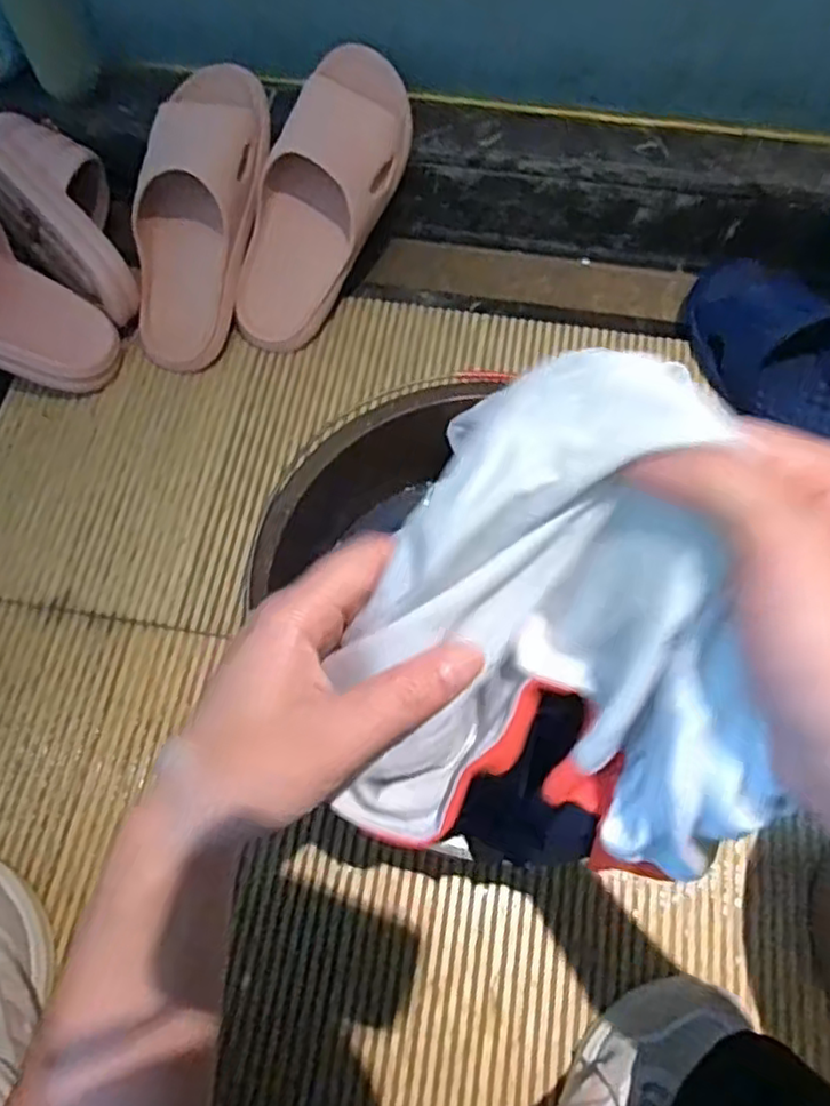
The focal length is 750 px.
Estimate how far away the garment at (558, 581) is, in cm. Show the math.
Edges: (617, 351), (617, 863)
Physical size across the view ≈ 16.9 cm
Size in pixels = 863 - 351 = 512 px
Depth = focal length · physical size / size in pixels = 750 · 16.9 / 512 = 24.8 cm
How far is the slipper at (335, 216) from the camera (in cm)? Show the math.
Edges: (387, 60), (247, 340)
Physical size across the view ≈ 27.4 cm
Size in pixels = √((387 - 247)² + (340 - 60)²) = 313 px
Depth = focal length · physical size / size in pixels = 750 · 27.4 / 313 = 65.7 cm
